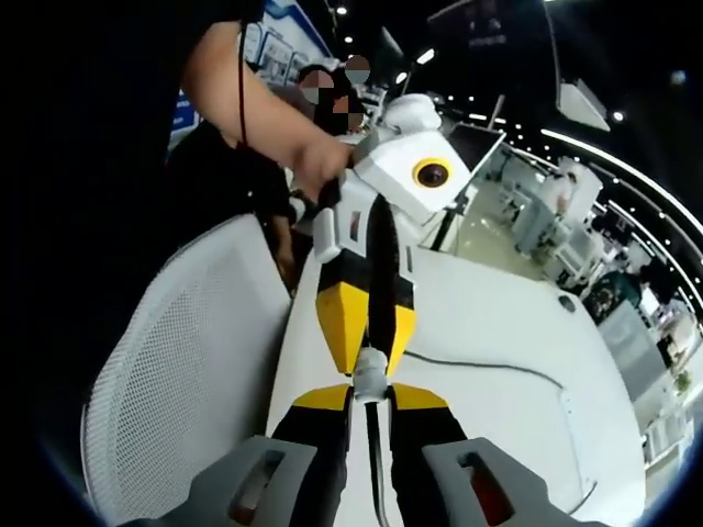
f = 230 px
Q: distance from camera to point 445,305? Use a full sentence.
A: Point 445,305 sits 18.8 in from the camera.
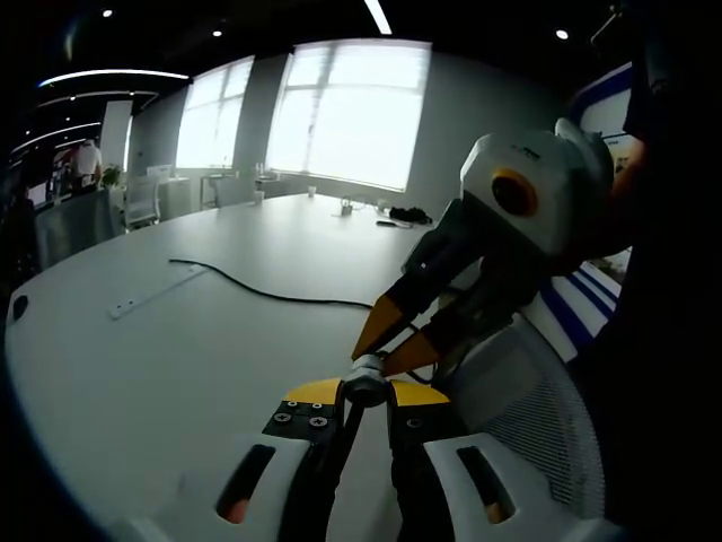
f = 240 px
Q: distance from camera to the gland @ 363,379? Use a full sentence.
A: The gland @ 363,379 sits 4.1 in from the camera.
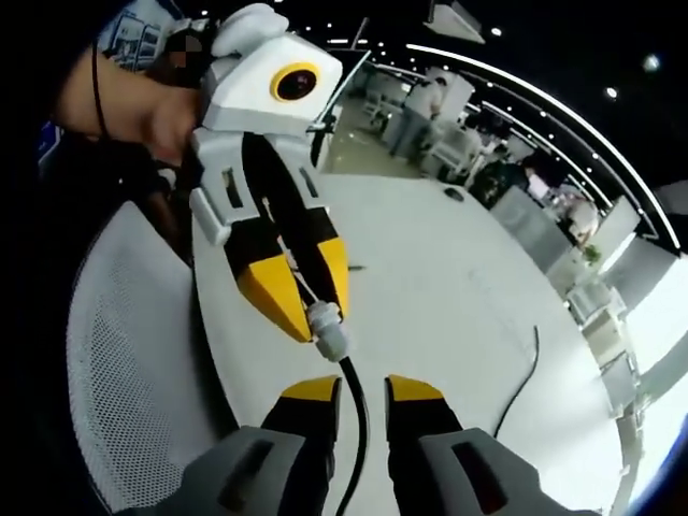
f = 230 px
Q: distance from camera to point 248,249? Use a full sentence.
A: Point 248,249 sits 3.8 in from the camera.
